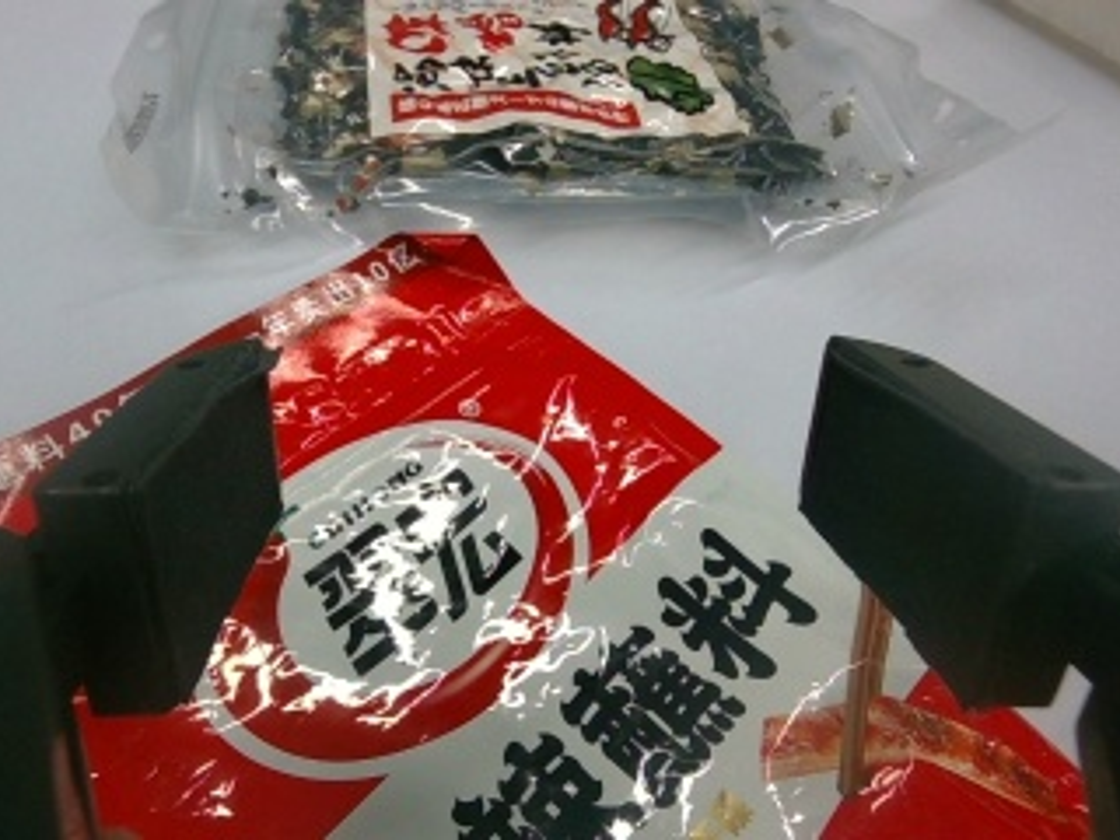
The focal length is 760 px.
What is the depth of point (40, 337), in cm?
18.2
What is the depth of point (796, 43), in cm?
28.2
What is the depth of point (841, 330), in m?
0.216
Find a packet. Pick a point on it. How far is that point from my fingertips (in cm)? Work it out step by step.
Where the fingertips would meet: at (526, 387), depth ≈ 10.8 cm
Packet: at (351, 117), depth ≈ 22.6 cm
Ahead = object depth − fingertip depth = 22.6 − 10.8 = 11.8 cm
Right of the fingertips ≈ -4.7 cm
Down from the fingertips ≈ -8.6 cm
Straight-line distance = √(ahead² + right² + down²) = √(11.8² + (-4.7)² + (-8.6)²) = 15.3 cm
